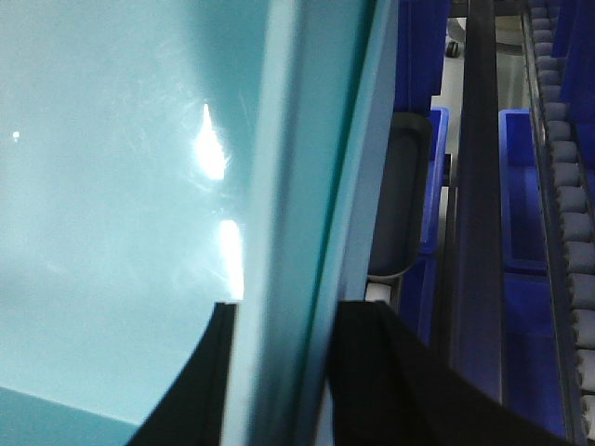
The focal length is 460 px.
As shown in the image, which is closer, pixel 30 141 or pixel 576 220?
pixel 30 141

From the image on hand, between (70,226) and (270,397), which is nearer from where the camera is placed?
(270,397)

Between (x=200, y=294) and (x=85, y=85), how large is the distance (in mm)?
100

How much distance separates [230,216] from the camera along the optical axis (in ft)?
0.596

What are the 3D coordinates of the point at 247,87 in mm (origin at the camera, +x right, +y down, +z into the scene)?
(-19, -46, 177)

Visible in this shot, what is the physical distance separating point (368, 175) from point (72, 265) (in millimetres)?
145

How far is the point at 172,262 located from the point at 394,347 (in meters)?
0.124

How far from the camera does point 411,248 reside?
0.416m

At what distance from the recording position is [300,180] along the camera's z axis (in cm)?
7.7

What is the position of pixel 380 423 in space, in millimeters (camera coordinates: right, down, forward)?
(12, 32, 70)

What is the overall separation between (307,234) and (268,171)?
21mm

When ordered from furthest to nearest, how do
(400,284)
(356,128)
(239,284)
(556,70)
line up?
(556,70), (400,284), (239,284), (356,128)

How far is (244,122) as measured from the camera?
17.8cm

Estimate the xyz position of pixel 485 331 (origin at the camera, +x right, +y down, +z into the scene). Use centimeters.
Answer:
(13.7, 9.1, 33.9)

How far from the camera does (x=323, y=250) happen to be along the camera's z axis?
0.097 metres

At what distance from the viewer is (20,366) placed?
218 mm

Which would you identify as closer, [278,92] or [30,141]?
[278,92]

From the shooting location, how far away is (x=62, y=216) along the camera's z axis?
205 millimetres

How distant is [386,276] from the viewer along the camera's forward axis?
1.324 ft

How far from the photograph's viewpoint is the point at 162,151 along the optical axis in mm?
186

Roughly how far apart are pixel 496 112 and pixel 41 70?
1.377ft

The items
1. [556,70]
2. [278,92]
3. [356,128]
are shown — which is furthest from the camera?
[556,70]
